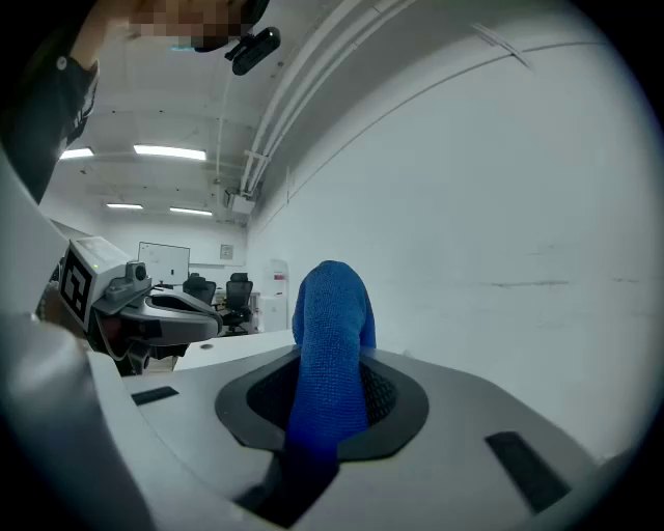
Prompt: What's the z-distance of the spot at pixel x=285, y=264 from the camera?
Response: 1.94 m

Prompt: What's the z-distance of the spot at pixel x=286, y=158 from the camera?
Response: 2.25 m

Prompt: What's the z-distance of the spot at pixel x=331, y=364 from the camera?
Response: 0.07 m

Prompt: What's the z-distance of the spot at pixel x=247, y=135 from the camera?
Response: 2.11 m

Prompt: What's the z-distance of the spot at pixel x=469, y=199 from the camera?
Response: 0.47 m

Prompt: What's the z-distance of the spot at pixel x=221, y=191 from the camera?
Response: 3.29 m

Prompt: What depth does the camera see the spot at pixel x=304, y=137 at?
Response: 1.76 m

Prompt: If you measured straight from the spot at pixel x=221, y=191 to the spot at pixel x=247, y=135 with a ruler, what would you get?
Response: 1.78 m

